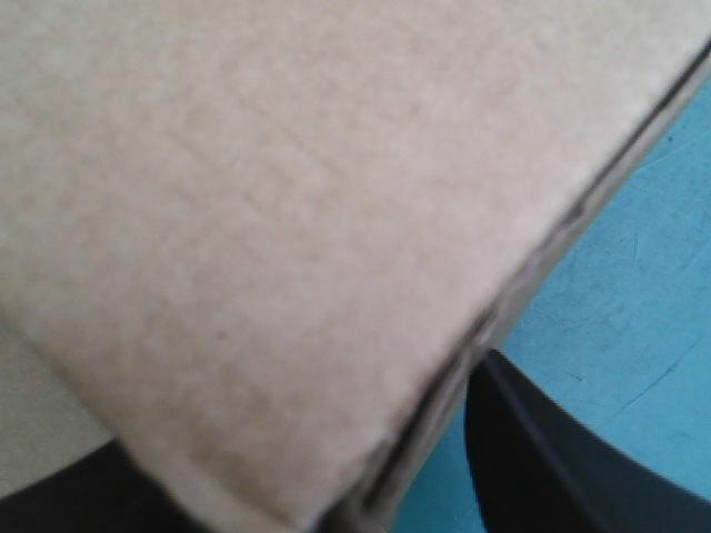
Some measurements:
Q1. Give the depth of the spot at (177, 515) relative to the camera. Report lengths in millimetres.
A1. 74

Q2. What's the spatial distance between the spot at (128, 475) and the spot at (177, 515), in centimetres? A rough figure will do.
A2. 1

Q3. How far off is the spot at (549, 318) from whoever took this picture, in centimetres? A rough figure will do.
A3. 24

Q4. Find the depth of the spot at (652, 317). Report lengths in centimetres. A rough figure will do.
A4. 24

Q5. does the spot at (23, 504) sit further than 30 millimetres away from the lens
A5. yes

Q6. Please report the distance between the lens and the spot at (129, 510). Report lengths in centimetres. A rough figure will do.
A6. 6

